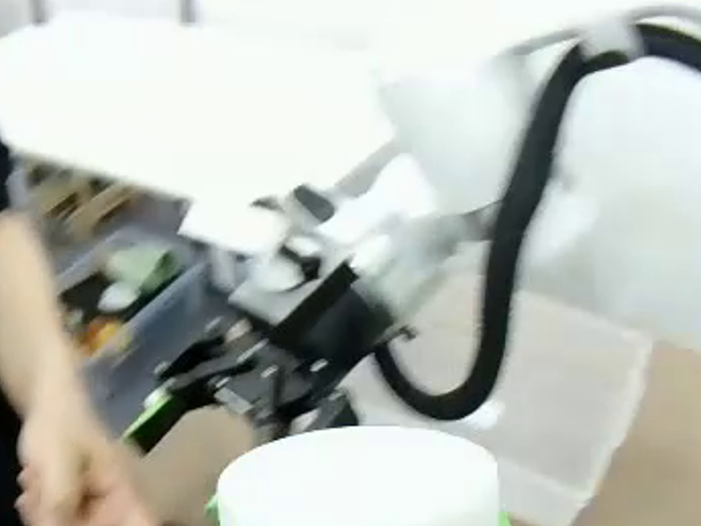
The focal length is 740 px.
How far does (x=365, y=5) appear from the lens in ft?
5.261

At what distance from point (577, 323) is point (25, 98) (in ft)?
4.342

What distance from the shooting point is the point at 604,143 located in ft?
4.759

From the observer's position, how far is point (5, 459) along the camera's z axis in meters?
0.649

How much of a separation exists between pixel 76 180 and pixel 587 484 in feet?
10.114

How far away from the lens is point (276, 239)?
0.437 metres

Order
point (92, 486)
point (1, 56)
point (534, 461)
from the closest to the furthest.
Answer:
1. point (92, 486)
2. point (534, 461)
3. point (1, 56)

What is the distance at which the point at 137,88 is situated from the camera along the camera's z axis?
4.985 feet

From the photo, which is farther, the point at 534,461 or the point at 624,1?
the point at 534,461

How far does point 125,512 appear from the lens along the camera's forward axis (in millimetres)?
421

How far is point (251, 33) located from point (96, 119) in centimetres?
54.9

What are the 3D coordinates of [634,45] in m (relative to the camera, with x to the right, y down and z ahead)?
(0.156, -0.123, 0.380)

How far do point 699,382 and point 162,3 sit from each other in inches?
83.43

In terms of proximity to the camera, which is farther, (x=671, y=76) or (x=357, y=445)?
(x=671, y=76)

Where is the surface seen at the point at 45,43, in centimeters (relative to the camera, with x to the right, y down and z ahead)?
(-81.9, -61.7, 185.1)

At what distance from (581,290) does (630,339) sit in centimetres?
100.9

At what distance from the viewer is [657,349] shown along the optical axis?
0.788 metres

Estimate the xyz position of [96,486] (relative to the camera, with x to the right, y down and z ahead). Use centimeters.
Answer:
(-15.8, 13.6, 42.6)

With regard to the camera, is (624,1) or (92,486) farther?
(92,486)

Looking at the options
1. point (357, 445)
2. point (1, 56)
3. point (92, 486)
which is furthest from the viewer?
point (1, 56)

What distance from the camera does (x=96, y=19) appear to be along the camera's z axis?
2020 mm

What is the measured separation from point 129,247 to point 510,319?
235.4cm

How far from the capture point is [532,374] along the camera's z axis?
738 mm
